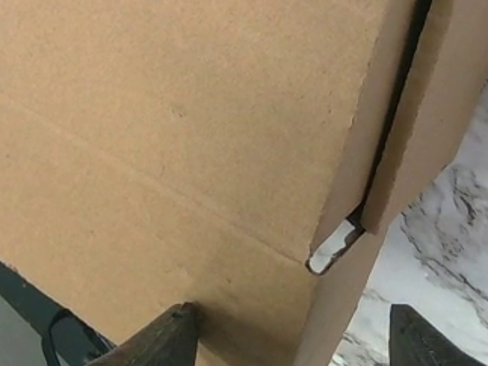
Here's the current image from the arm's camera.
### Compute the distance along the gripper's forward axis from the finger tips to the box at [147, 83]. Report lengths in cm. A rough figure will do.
Around 3 centimetres forward.

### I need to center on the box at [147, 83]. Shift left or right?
Left, as far as I can tell.

